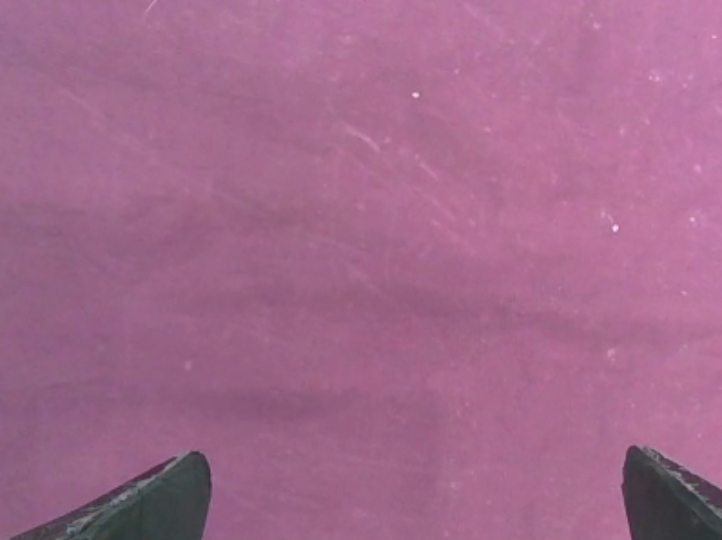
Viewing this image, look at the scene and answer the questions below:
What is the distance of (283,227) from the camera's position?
235 mm

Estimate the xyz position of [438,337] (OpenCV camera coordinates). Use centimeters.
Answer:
(2.7, 2.4, 24.3)

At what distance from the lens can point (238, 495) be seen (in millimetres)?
238

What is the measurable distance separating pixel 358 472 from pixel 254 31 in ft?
0.481

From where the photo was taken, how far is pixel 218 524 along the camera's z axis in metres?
0.238

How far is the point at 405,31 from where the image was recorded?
236 millimetres

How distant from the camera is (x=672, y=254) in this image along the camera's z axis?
0.825 feet

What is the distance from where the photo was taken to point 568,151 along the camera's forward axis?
24.5cm

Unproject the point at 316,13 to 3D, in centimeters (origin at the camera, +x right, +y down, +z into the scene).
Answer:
(-1.3, -8.0, 23.3)

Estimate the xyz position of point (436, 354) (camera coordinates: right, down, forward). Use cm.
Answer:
(2.6, 2.9, 24.3)

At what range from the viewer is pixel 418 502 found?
0.804 ft

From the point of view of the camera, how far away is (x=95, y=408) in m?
0.231

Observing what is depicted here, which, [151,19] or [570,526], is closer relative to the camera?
[151,19]

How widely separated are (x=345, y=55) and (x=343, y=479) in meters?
0.140

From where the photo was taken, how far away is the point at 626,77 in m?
0.246

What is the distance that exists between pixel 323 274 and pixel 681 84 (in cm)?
14.5

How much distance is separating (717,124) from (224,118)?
17.4cm

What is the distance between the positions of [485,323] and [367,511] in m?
0.078

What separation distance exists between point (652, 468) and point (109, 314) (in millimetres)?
172
